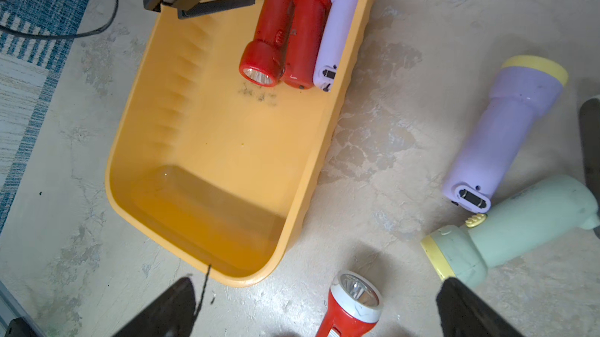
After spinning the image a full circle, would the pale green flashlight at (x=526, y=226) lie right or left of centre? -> right
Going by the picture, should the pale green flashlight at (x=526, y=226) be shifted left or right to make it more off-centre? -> right
